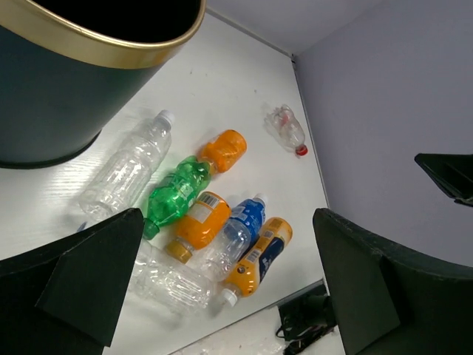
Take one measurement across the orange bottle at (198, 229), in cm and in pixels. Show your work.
Real size ~ 5.8 cm
Edge pixels: (184, 217), (212, 240)
Size in the image = sqrt((212 - 184)**2 + (240 - 217)**2) = 36 px
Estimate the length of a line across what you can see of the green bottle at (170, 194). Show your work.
Real size ~ 5.7 cm
Edge pixels: (160, 185), (187, 210)
Size in the image = sqrt((187 - 160)**2 + (210 - 185)**2) = 37 px
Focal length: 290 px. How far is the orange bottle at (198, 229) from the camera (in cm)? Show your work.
Distance from the camera = focal length * real size / size in the image = 290 * 5.8 / 36 = 46.7 cm
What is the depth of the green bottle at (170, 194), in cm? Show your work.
Distance from the camera = focal length * real size / size in the image = 290 * 5.7 / 37 = 44.7 cm
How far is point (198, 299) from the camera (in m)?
0.444
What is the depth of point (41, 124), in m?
0.263
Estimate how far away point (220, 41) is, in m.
0.711
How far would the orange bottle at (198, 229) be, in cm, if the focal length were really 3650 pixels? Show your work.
Distance from the camera = focal length * real size / size in the image = 3650 * 5.8 / 36 = 588.1 cm
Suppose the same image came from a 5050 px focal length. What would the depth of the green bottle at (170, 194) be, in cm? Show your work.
Distance from the camera = focal length * real size / size in the image = 5050 * 5.7 / 37 = 778.0 cm
